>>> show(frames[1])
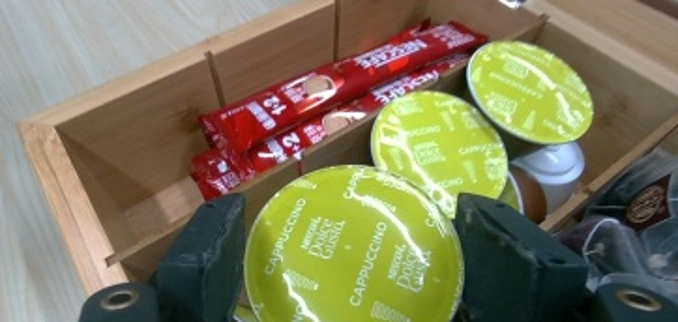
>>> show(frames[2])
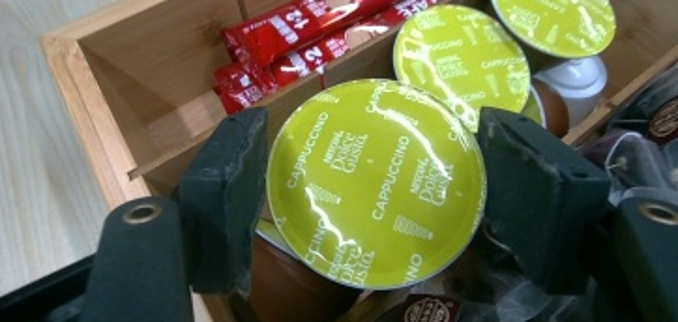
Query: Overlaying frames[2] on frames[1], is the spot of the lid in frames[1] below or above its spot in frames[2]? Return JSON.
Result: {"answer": "below"}
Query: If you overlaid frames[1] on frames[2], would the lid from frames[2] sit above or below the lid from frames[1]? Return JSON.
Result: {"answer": "above"}
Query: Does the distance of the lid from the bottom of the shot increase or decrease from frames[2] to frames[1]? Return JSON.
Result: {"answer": "decrease"}
